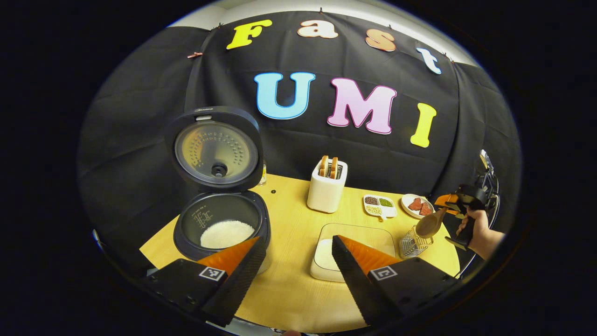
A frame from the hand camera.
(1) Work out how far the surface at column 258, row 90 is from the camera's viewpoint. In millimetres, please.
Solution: Close to 702 mm.
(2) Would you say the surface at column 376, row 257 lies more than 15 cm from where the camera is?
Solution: No
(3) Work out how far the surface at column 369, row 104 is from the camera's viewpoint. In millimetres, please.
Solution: 642 mm or so.
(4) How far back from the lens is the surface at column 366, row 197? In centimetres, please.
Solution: Approximately 66 cm.
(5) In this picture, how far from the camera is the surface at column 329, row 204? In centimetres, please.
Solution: Approximately 54 cm.
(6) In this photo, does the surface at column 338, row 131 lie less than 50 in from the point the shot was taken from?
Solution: Yes
